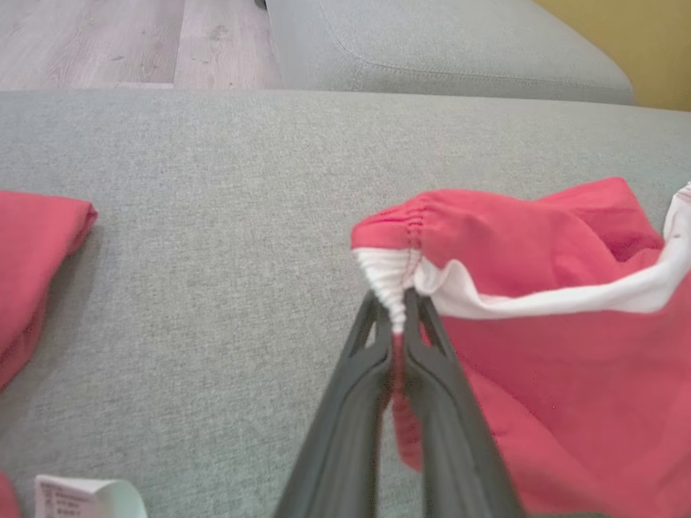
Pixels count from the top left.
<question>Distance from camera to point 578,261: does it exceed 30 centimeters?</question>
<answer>no</answer>
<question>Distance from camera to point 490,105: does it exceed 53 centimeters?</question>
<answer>no</answer>
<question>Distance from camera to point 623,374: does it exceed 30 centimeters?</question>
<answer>no</answer>
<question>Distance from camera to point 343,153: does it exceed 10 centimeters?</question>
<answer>yes</answer>
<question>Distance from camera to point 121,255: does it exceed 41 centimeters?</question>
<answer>no</answer>
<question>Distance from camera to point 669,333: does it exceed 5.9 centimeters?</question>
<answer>yes</answer>
